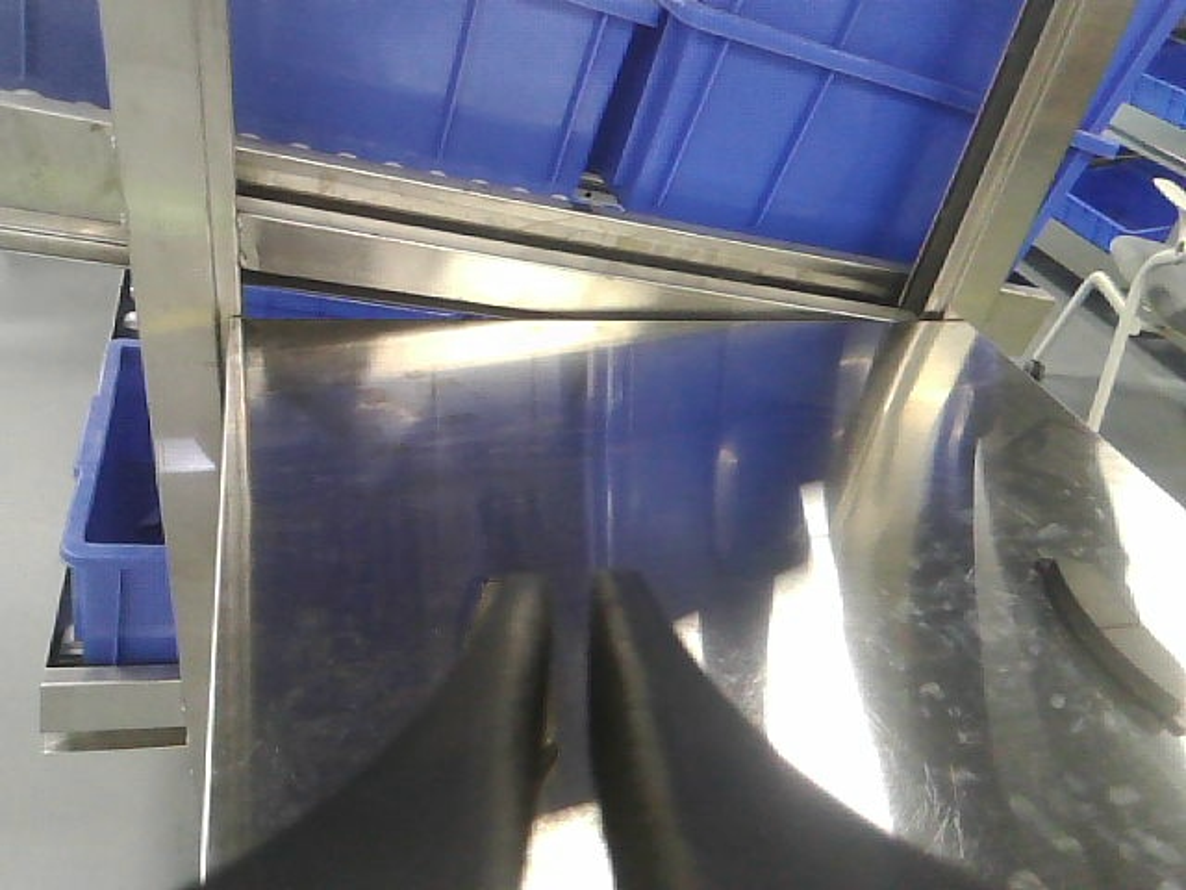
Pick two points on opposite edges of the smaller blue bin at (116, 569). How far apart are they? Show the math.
True size ≈ 26.9 cm
Endpoints: (94, 401), (128, 662)
Size in pixels = √((128 - 94)² + (662 - 401)²) = 263 px
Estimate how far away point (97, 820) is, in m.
1.144
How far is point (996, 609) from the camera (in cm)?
50.2
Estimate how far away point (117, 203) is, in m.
0.595
